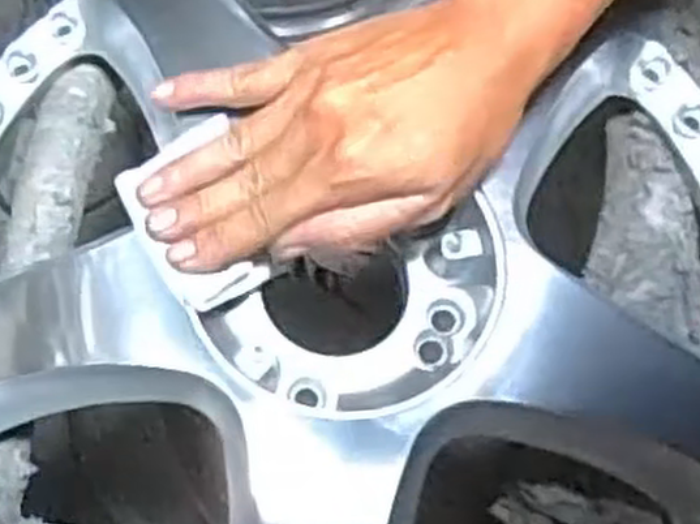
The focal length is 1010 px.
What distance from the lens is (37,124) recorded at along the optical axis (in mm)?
526

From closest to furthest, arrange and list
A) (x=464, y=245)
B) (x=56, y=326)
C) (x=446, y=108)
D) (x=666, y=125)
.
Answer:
1. (x=446, y=108)
2. (x=464, y=245)
3. (x=666, y=125)
4. (x=56, y=326)

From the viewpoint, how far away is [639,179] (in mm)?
544

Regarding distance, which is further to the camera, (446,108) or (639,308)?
(639,308)

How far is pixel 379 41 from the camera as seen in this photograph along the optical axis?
42.8 cm

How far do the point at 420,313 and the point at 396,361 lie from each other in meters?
0.03

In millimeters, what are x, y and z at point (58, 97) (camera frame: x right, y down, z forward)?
(-157, -89, 531)

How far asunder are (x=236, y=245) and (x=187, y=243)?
0.077 feet

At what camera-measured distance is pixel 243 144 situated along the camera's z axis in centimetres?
44.4

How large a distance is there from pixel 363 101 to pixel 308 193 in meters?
0.04

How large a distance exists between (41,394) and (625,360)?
250 millimetres

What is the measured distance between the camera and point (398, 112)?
0.41 meters

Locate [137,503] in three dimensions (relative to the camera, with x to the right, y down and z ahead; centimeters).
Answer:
(-19.1, 21.9, 89.7)

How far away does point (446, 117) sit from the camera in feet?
1.35

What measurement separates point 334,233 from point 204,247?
57 millimetres

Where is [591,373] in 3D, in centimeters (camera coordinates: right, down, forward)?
(10.0, 4.7, 44.5)

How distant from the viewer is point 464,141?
1.364 ft

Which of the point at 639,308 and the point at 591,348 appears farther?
the point at 639,308

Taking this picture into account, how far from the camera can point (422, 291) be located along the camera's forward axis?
0.50 metres

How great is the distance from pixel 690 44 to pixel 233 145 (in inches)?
10.67

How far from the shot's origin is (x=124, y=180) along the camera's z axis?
45.7 cm

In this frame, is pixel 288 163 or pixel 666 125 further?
pixel 666 125

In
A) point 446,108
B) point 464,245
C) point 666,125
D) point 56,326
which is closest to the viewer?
point 446,108
